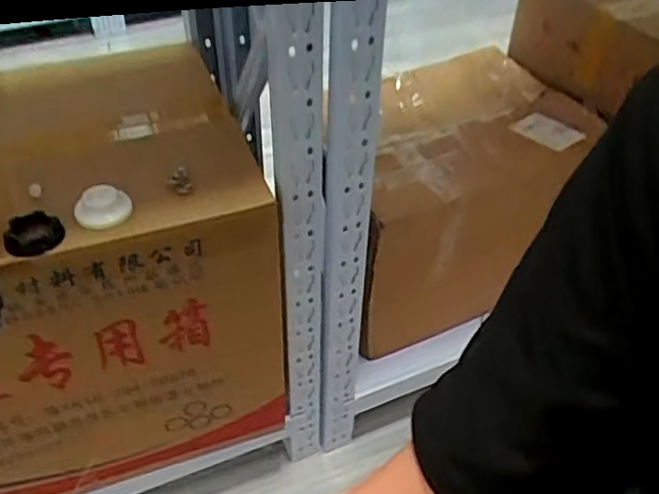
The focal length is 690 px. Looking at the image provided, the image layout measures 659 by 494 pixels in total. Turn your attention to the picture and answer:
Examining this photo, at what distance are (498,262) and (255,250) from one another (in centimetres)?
52.9

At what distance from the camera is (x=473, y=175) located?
1003 mm

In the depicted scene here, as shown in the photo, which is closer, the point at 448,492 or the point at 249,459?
the point at 448,492

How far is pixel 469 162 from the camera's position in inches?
40.04

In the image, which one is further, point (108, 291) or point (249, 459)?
point (249, 459)

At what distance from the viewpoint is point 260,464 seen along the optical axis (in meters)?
1.140

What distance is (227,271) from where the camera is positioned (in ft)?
2.571

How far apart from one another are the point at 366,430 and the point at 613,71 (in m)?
0.702

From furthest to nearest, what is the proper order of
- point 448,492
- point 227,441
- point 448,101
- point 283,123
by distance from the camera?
1. point 448,101
2. point 227,441
3. point 283,123
4. point 448,492

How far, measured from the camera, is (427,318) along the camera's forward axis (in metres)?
1.138

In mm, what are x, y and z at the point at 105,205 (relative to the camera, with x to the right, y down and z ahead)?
(-222, -41, 680)

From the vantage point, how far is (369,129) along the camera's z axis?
28.21 inches

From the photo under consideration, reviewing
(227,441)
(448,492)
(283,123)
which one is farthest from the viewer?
(227,441)

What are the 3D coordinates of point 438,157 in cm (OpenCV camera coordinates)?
(16.3, -13.4, 102.8)

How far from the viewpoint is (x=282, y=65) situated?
24.72 inches

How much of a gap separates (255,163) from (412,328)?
37.4 centimetres

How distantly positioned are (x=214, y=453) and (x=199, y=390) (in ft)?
0.525

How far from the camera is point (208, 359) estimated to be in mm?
885

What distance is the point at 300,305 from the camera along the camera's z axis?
895mm

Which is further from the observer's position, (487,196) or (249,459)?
(249,459)

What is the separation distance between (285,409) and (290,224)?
14.86 inches

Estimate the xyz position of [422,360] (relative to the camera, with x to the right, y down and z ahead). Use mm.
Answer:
(155, 189, 1139)

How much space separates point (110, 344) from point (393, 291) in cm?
42.8
